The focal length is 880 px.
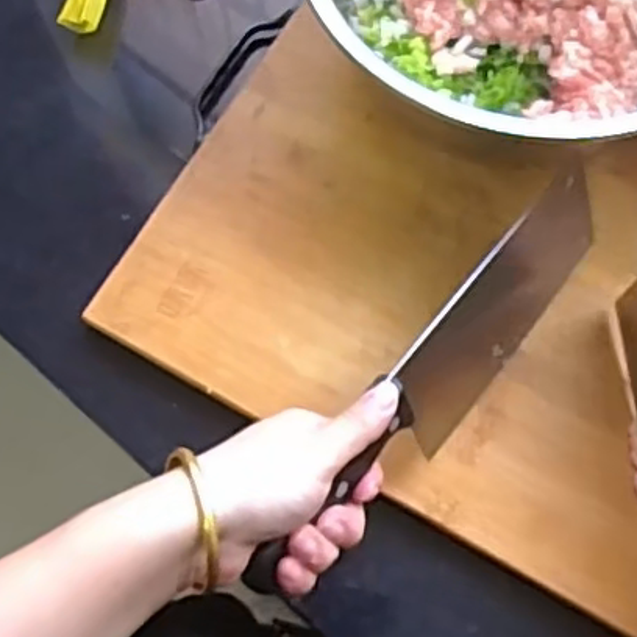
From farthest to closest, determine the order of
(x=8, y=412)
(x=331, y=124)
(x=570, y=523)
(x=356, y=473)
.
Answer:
(x=8, y=412) > (x=331, y=124) > (x=570, y=523) > (x=356, y=473)

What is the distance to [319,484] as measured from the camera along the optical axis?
386mm

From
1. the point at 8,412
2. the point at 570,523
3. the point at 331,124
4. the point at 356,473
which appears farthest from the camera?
the point at 8,412

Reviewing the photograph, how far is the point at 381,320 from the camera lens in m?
0.520

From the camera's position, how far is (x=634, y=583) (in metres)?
0.478

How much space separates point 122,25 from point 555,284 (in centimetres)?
37.8

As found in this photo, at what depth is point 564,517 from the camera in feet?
1.605

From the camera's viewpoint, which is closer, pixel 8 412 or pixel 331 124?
pixel 331 124

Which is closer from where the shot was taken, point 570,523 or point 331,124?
point 570,523

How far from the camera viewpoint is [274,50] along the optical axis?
0.577 meters

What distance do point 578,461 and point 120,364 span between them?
0.275 m

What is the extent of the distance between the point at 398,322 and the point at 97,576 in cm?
23.6

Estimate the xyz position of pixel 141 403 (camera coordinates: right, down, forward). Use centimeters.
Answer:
(-10.9, 5.0, 54.4)

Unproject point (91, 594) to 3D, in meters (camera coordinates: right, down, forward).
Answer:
(-0.087, 0.104, 0.349)

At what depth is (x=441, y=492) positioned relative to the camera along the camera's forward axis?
0.493 metres

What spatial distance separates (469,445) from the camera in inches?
19.68

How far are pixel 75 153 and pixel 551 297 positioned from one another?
0.345 metres

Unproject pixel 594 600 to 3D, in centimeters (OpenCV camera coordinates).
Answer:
(14.3, 14.5, 48.1)

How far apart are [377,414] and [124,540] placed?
0.401 feet

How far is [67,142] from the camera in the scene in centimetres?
62.5

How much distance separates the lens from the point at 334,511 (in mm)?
410

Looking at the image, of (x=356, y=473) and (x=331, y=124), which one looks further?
(x=331, y=124)

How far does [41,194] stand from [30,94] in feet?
0.324
